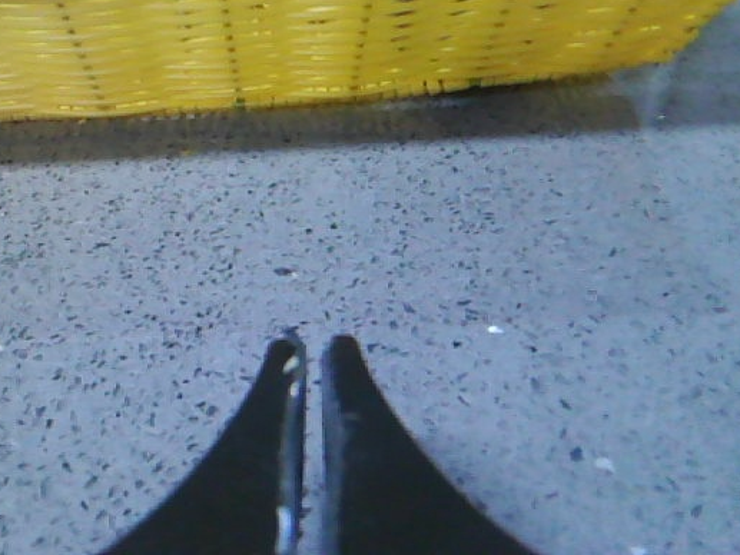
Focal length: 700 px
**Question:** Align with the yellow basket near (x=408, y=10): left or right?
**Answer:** right

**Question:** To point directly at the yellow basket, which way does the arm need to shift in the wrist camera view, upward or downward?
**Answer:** up

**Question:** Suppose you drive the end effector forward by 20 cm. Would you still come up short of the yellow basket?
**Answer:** nope

